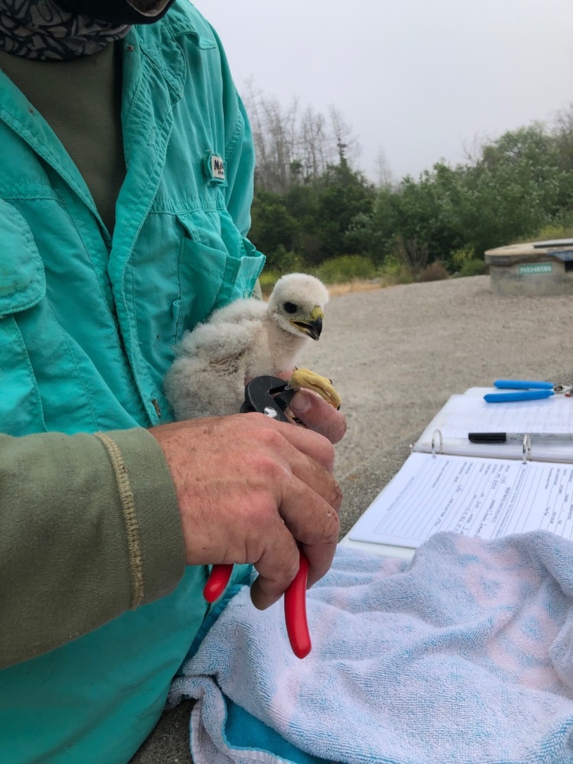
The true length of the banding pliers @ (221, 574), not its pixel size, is 0.158 meters.
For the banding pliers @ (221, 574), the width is 0.051 meters.
